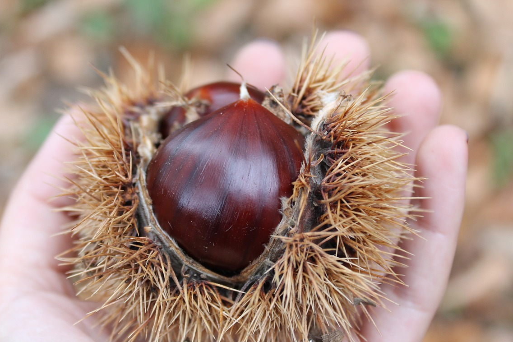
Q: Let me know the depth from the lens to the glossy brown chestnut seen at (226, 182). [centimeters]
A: Roughly 12.4 centimeters from the viewpoint.
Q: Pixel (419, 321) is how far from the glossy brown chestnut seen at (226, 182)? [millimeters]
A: About 63 millimeters apart.
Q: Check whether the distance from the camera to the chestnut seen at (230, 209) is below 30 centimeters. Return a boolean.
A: true
